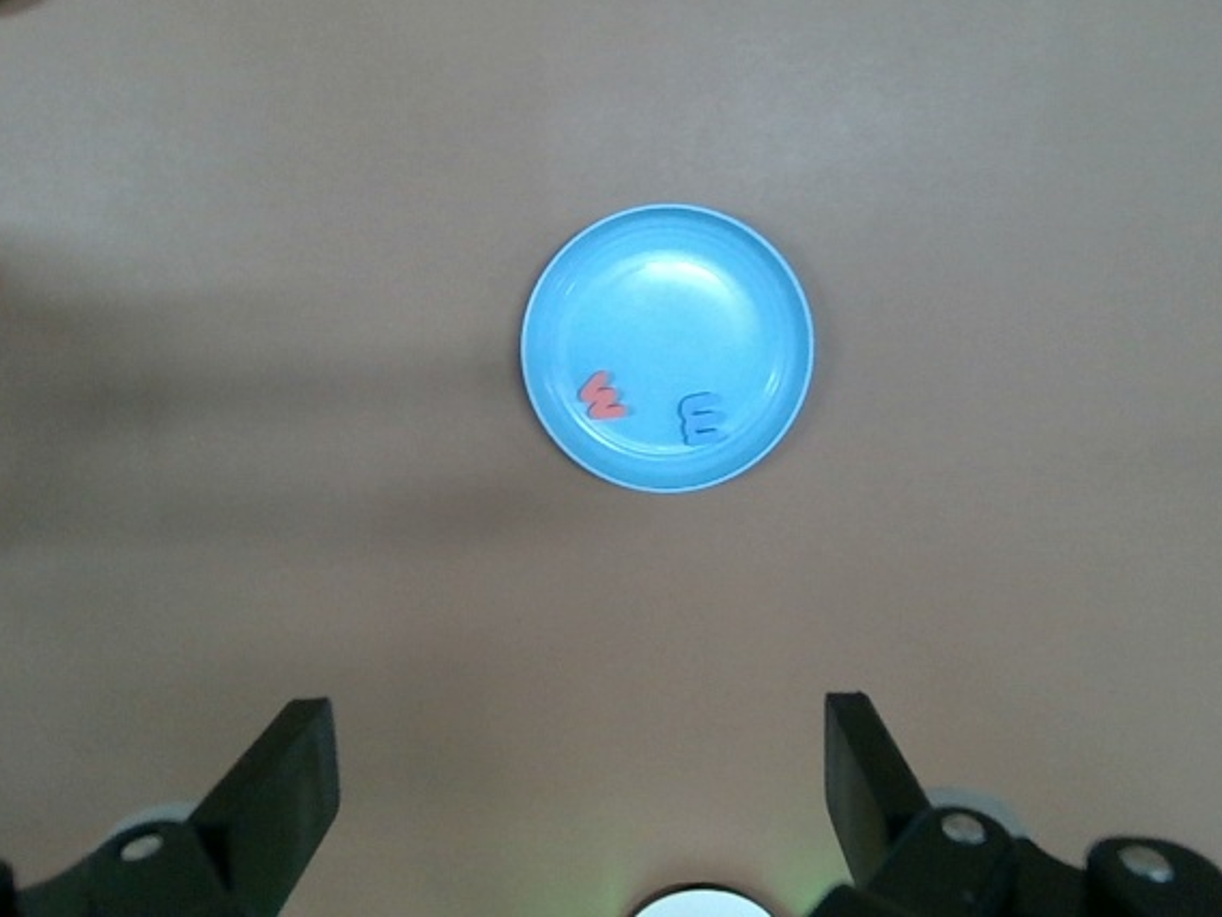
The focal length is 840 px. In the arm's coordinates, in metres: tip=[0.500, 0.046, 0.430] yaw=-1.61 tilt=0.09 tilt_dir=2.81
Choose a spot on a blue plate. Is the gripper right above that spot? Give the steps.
Blue plate: at (668, 330)
Going straight down, the gripper lands at: (630, 367)
Offset right in the picture ≈ 0.026 m
Offset up in the picture ≈ 0.025 m
Picture right, in the arm's axes = (cos(yaw), sin(yaw)) = (cos(-1.61), sin(-1.61)) = (-0.039, -0.999)
Picture up, in the arm's axes = (-sin(yaw), cos(yaw)) = (0.999, -0.039)
Move = offset right · picture right + offset up · picture up = 0.026 · (-0.039, -0.999) + 0.025 · (0.999, -0.039) = (0.024, -0.027) m
Goal = tip + move = (0.500, 0.046) + (0.024, -0.027) = (0.524, 0.019) m
Length of the move = √(0.024² + (-0.027)²) = 0.036 m
Lined up (within 0.02 m)? 0.036 ≥ 0.02, so no
